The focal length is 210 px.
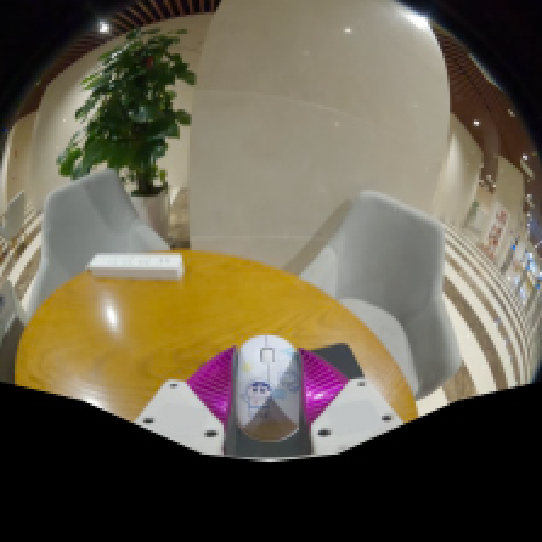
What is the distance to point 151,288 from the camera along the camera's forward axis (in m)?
0.373

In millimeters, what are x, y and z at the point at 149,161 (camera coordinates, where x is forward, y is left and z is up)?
(900, 660, 592)

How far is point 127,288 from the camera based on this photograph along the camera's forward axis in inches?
14.11

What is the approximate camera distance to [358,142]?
0.730 m

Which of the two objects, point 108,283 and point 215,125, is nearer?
point 108,283

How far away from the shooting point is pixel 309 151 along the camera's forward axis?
0.734 m

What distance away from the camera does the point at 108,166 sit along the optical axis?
33.00 inches

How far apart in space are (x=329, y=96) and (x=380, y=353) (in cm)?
86.0

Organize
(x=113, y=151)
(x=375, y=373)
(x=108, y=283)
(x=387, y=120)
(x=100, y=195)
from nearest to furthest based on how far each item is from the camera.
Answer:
(x=375, y=373), (x=108, y=283), (x=387, y=120), (x=100, y=195), (x=113, y=151)

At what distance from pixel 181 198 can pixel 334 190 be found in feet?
8.383

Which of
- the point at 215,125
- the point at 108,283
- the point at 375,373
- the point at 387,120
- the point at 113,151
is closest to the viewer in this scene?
the point at 375,373

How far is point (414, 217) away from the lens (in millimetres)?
732

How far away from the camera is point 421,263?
2.497ft

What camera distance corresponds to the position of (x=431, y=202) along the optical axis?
102.0 cm

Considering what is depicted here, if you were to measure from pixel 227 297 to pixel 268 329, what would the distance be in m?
0.100

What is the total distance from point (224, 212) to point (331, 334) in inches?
25.97

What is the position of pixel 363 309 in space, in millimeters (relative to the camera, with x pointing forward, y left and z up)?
(865, -406, -171)

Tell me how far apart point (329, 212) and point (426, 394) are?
2.938 ft

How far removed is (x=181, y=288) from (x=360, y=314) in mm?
735

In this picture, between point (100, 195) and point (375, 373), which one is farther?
point (100, 195)

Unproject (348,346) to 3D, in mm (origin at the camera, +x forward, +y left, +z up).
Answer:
(331, -133, -129)

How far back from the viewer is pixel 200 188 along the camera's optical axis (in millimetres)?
739

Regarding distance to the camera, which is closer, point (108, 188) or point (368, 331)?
point (368, 331)
